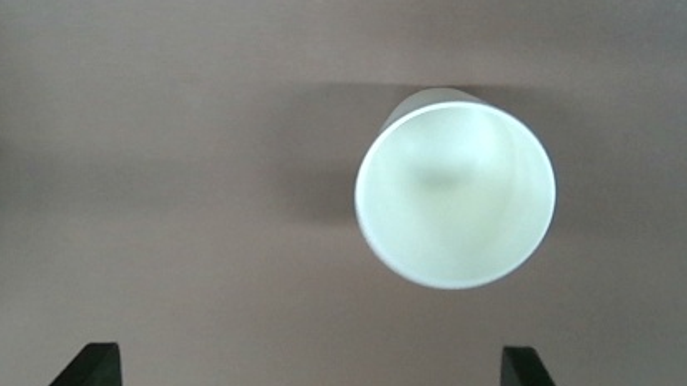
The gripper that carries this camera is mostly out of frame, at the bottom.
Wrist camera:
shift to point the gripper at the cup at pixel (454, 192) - 2.5 inches right, 0.7 inches up
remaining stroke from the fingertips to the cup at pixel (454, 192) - 6.8 inches
